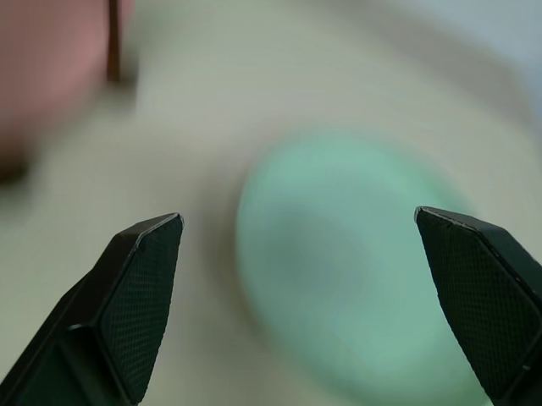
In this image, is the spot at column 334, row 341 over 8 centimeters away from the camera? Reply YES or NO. YES
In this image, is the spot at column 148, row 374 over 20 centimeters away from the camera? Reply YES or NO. NO
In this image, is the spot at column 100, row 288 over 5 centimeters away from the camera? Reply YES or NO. YES
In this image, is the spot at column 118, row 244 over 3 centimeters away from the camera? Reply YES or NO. YES
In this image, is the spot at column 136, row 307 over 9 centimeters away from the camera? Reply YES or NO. NO
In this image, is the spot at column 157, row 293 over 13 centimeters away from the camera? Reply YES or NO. NO
